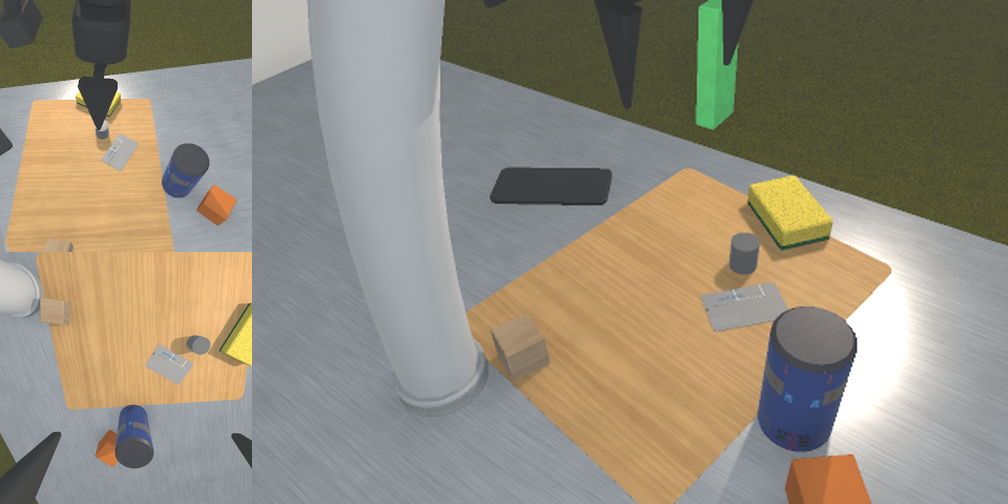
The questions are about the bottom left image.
Need depth of the sponge at (240, 339) from the camera. Reply in plain English.
Answer: It's roughly 32.1cm from the lens.
At what distance from the camera does the cube at (55, 312) appear? Reply in plain English.
Answer: It's 30.5cm away.
Is it the card at (169, 364) or the can at (133, 437) that's farther from the camera? Reply in plain English.
Answer: The card is the more distant one.
Roughly how far is the sponge at (240, 339) from the block at (107, 448) in the actual scene? Reply in plain English.
Answer: Somewhere around 34.0cm.
camera distance: the cylinder at (198, 345) less than the block at (107, 448)?
Answer: Yes
